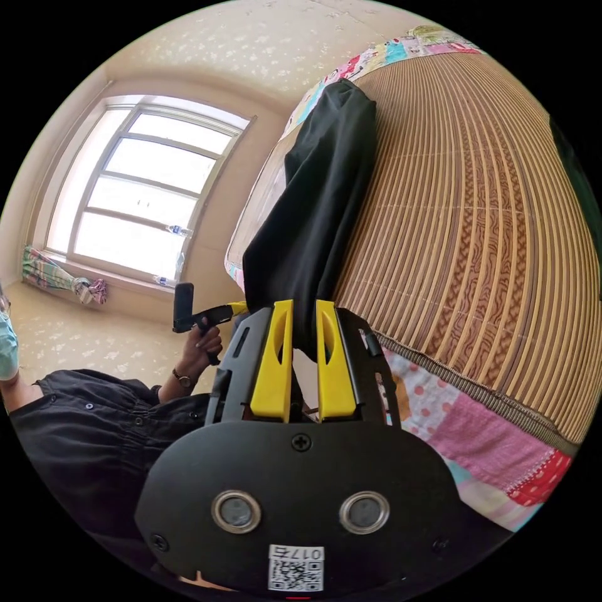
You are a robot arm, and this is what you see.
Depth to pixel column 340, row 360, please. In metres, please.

Somewhere near 0.077 metres.

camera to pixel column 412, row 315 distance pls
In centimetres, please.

Looks like 14.8 centimetres.

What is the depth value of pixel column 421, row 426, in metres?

Around 0.125 metres.

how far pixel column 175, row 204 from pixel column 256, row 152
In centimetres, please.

Best guess: 96.2 centimetres.

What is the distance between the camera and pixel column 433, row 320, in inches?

Pixel column 433, row 320 sits about 5.2 inches away.

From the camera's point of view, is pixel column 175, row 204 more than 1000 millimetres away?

Yes.

